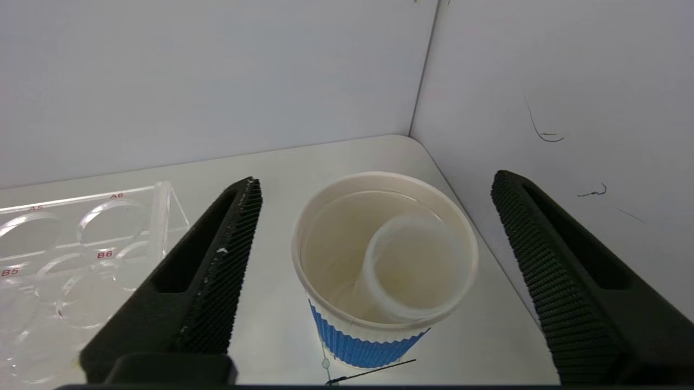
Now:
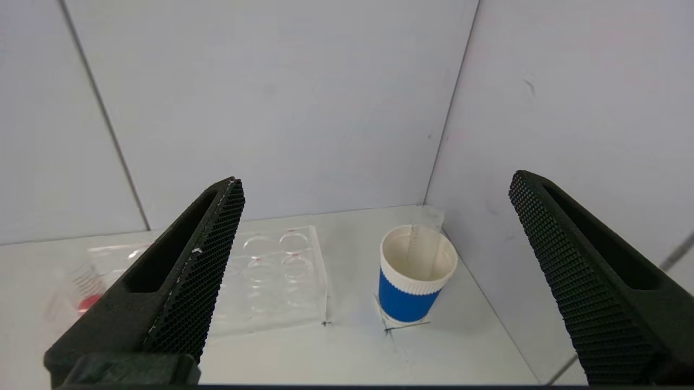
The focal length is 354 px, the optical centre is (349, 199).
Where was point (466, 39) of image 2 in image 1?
out of view
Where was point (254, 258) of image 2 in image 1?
[13, 267]
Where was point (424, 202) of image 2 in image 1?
[409, 134]
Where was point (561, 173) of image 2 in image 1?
out of view
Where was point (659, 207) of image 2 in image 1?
out of view
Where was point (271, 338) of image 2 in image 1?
out of view
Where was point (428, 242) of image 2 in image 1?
[407, 212]
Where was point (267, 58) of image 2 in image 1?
out of view
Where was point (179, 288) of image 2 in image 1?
on the gripper
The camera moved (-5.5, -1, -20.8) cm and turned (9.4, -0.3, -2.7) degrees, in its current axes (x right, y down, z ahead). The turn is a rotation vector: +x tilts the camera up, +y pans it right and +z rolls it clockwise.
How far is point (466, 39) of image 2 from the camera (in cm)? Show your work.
In image 1: out of view, so can't triangulate
Depth by eye ≈ 40.2 cm
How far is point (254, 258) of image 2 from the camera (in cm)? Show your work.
In image 1: (13, 267)
Lens distortion: small
With the camera's turn undone = (13, 267) rotated by (-9.4, 0.3, 2.7) degrees = (-2, 312)
Shift in x = -2 − 254 = -256 px
Pixels from centre = -2 − 349 = -351 px
Depth = (focal length × move right − pixels from centre × move ahead) ÷ shift = (354 × (-5.5) − (-351) × (-20.8)) ÷ (-256) = (-1947 − 7300.8) ÷ (-256) = -9247.8 ÷ (-256) = 36.1 cm
